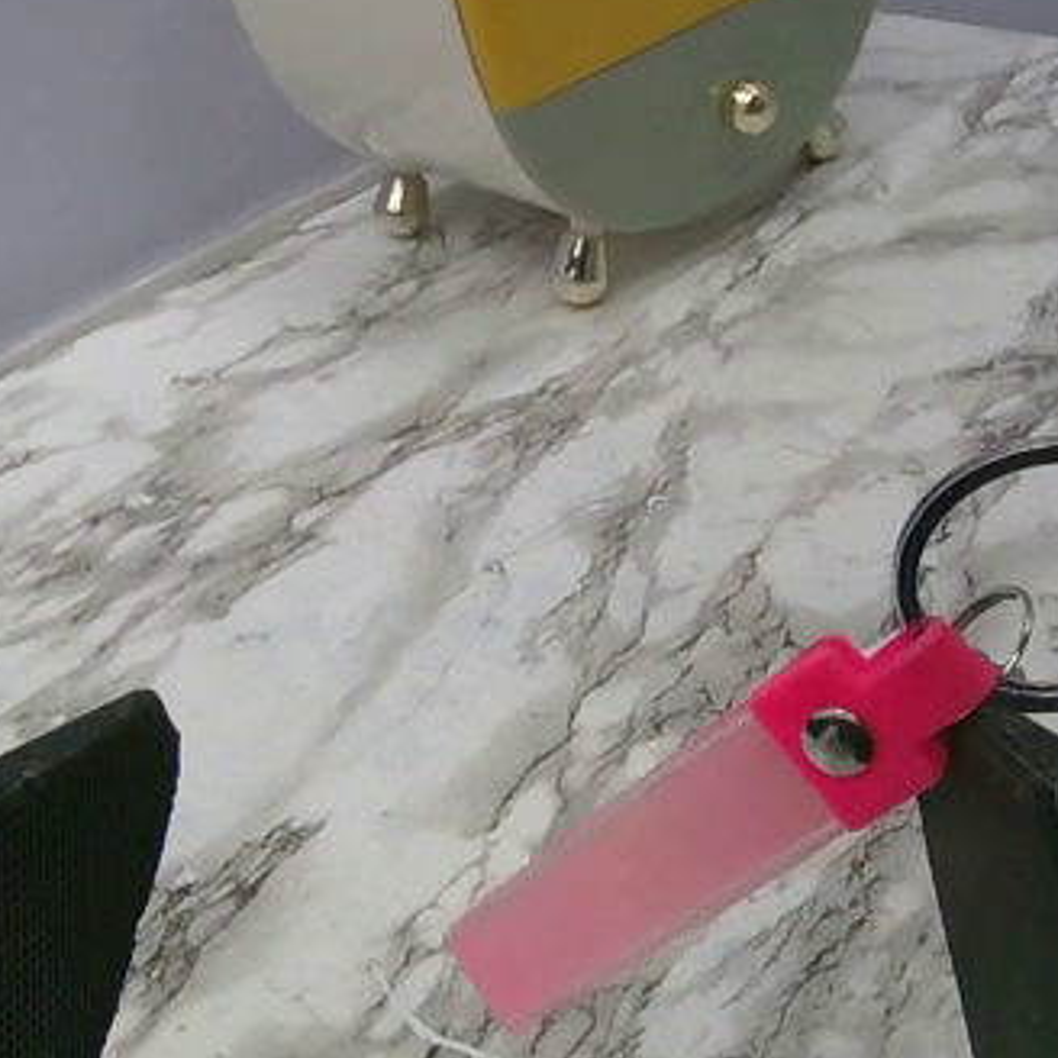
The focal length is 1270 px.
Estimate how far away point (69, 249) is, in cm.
59.7
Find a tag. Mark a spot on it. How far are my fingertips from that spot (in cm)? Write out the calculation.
Where the fingertips would meet: at (543, 719), depth ≈ 14.9 cm
Tag: at (833, 740), depth ≈ 13.4 cm
Forward = object depth − fingertip depth = 13.4 − 14.9 = -1.5 cm
Right of the fingertips ≈ 3.1 cm
Down from the fingertips ≈ 0.0 cm
Straight-line distance = √(forward² + right² + down²) = √((-1.5)² + 3.1² + 0.0²) = 3.4 cm
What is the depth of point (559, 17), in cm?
43.1
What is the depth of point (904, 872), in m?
0.293
